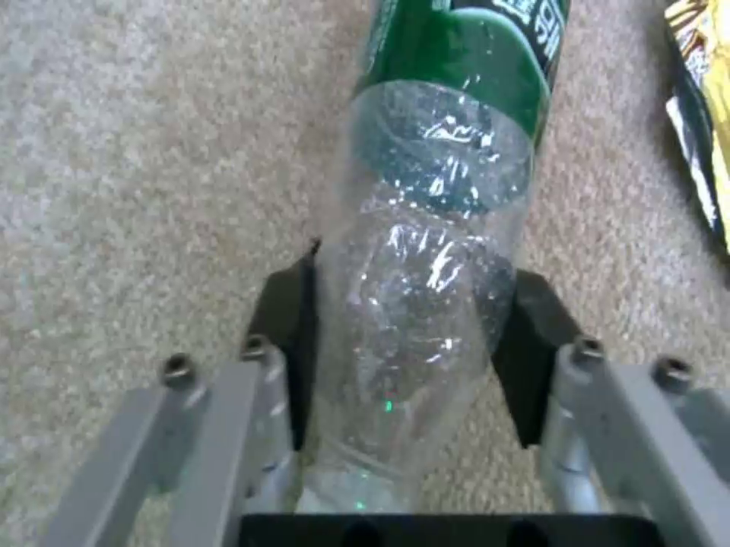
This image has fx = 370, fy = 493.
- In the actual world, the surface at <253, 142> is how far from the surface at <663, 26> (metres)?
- Approximately 0.183 metres.
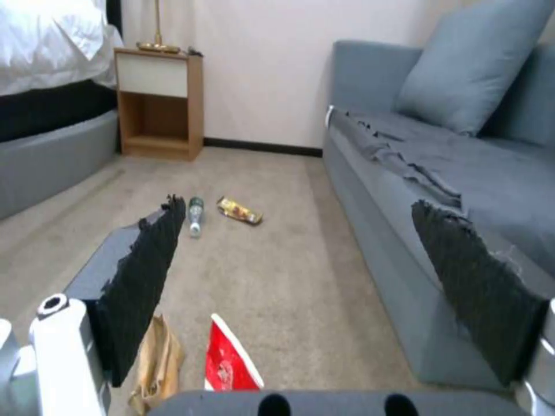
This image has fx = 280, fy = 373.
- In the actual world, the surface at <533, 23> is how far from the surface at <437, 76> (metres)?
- Approximately 0.341 metres.
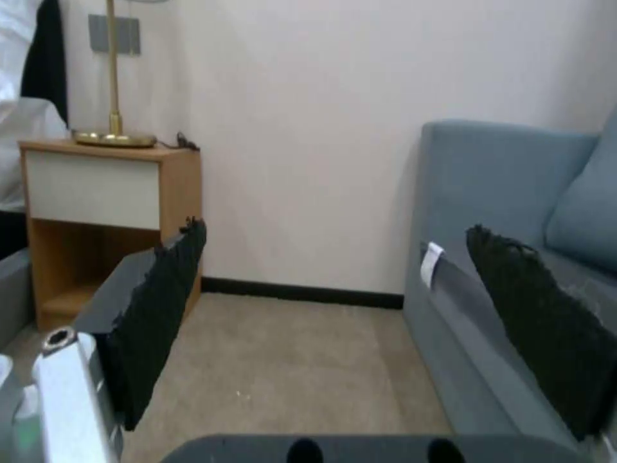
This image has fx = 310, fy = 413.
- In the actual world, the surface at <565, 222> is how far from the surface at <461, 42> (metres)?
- Approximately 0.570 metres.
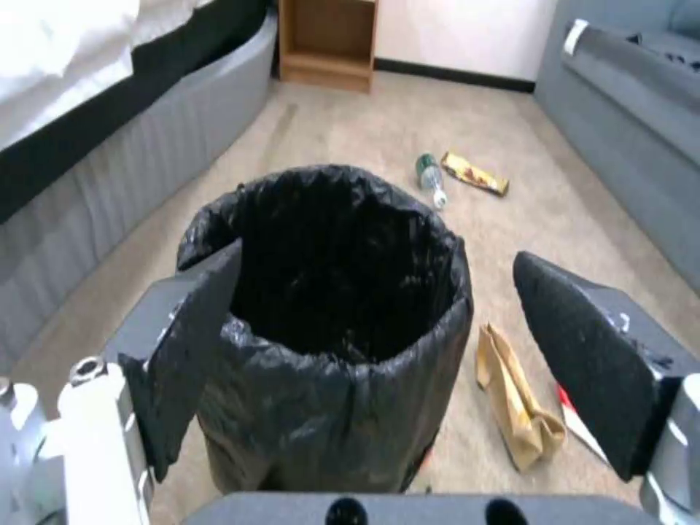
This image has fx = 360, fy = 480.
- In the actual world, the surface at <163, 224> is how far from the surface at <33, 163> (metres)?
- Approximately 0.343 metres.
